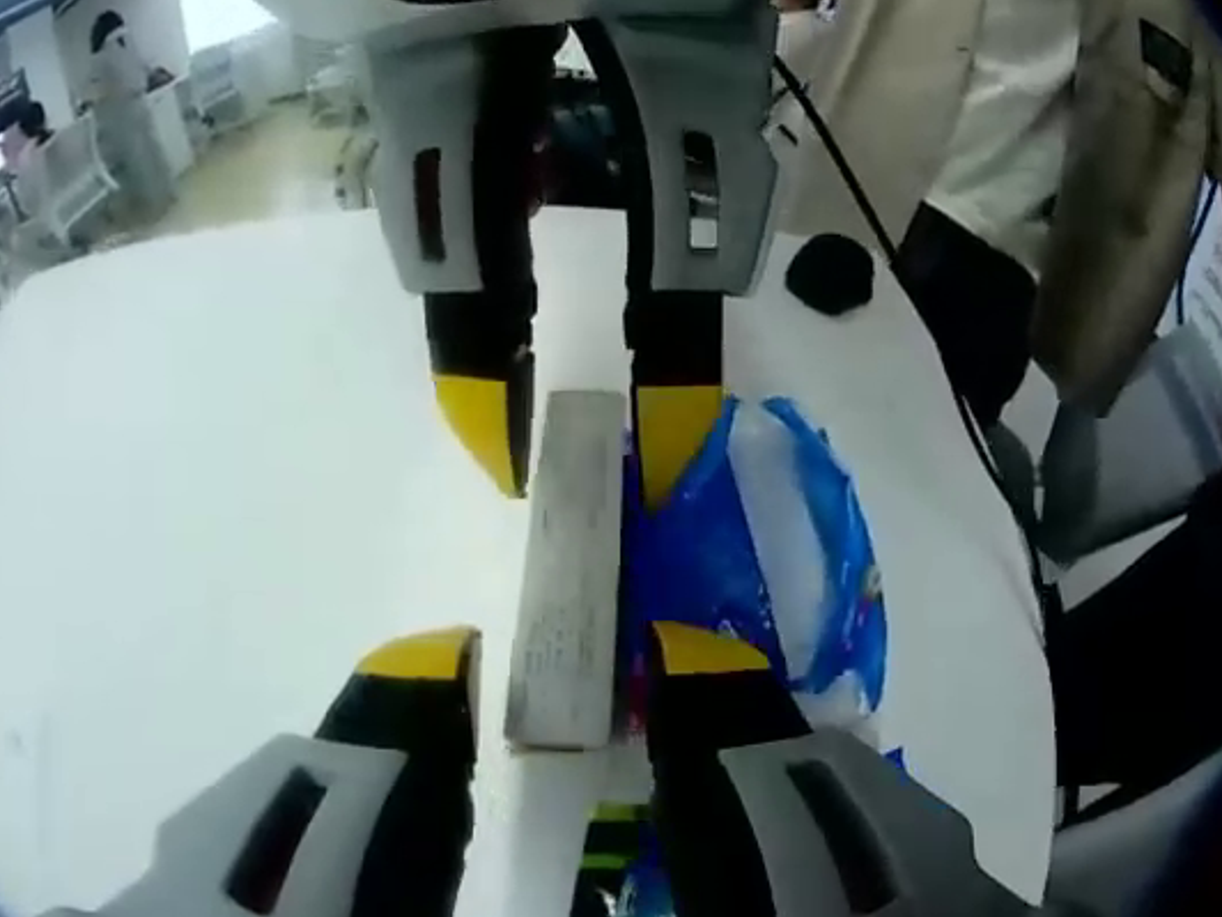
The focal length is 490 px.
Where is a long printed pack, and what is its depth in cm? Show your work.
Position in the image: (570, 568)
Edge pixels: (524, 567), (618, 573)
Size in the image = √((618 - 524)² + (573 - 567)²) = 94 px
Physical size ≈ 2.3 cm
Distance from the camera = focal length · physical size / size in the image = 490 · 2.3 / 94 = 12.0 cm
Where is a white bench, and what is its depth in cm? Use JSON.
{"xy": [157, 534], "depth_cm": 18.2}
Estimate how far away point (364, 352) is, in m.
0.263
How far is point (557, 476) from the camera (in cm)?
12.8
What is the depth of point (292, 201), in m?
1.931
